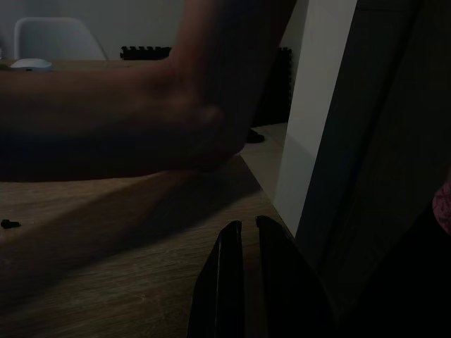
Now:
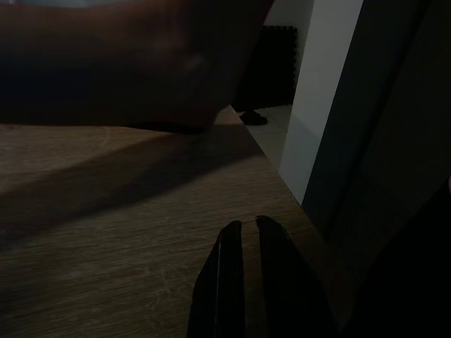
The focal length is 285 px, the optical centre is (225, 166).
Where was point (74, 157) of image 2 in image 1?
[75, 186]
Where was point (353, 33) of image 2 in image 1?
[342, 58]
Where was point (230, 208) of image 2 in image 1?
hidden
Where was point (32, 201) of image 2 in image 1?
[35, 230]
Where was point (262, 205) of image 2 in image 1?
[253, 231]
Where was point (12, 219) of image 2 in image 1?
[16, 249]
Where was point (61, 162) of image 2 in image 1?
[63, 191]
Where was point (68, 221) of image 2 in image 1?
[68, 250]
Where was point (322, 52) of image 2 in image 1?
[314, 75]
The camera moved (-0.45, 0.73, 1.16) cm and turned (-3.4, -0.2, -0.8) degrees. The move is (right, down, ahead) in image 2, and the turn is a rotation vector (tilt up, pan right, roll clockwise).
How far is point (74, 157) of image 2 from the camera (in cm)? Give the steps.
Same point in image 1: (75, 186)
Lens distortion: small
With the camera's turn undone = (75, 186) rotated by (3.4, 0.2, 0.8) degrees = (76, 167)
Parallax in y = 167 − 157 = 10 px
Pixels from centre = 167 − 166 = 1 px
Depth = (focal length × move down − pixels from centre × move ahead) ÷ parallax = (285 × 0.73 − 1 × 1.16) ÷ 10 = (208.05 − 1.16) ÷ 10 = 206.89 ÷ 10 = 20.7 cm
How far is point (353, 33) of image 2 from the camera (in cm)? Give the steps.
Same point in image 1: (342, 58)
Lens distortion: small
With the camera's turn undone = (342, 58) rotated by (3.4, 0.2, 0.8) degrees = (348, 40)
Parallax in y = 40 − 33 = 7 px, too small to triangulate
Estimated depth ≈ 49.9 cm
